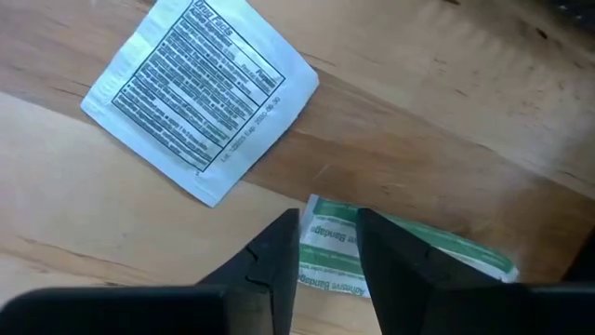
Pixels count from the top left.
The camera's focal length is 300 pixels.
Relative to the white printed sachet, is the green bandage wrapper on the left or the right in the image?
right
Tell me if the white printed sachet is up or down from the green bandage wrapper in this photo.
up
